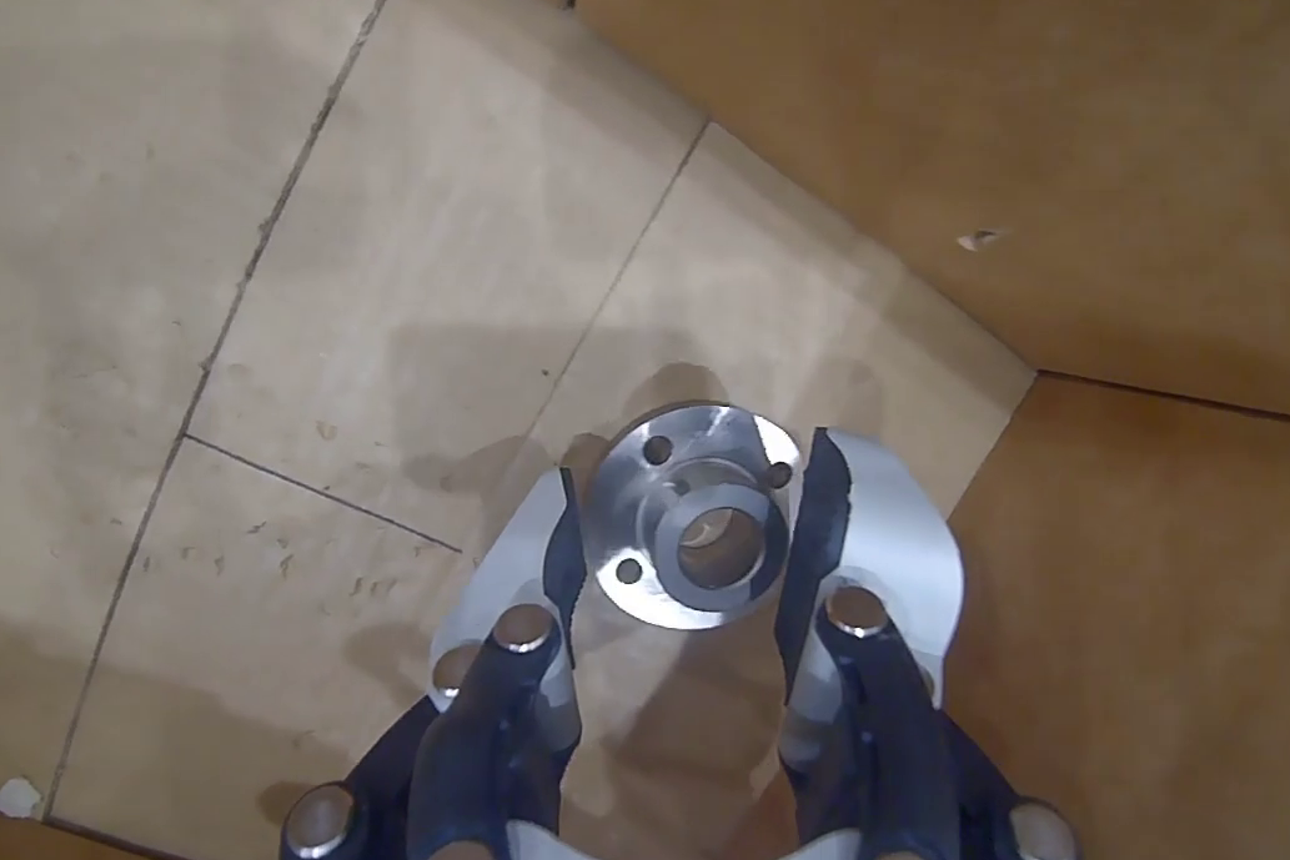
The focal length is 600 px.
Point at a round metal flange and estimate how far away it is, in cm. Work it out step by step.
Location: (688, 534)
Edge pixels: (673, 628), (700, 405)
Size in pixels = √((700 − 673)² + (628 − 405)²) = 225 px
True size ≈ 5.7 cm
Distance from the camera = focal length × true size / size in pixels = 600 × 5.7 / 225 = 15.2 cm
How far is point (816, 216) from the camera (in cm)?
13.7
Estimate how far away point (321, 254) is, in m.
0.119
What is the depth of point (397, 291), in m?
0.124
